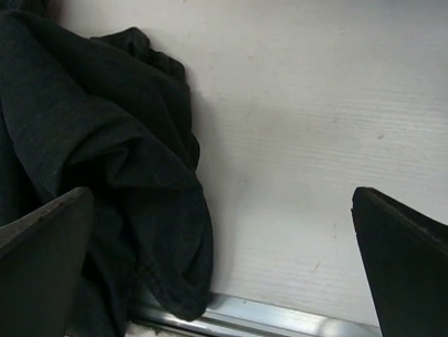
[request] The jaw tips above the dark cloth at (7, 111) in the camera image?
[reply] No.
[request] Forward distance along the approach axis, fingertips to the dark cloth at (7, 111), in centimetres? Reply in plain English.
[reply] The approach-axis offset between the TCP and the dark cloth at (7, 111) is 11.9 cm.
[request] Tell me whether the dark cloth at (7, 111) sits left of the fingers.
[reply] Yes
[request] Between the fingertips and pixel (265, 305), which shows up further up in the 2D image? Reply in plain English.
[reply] The fingertips are further up in the 2D image.
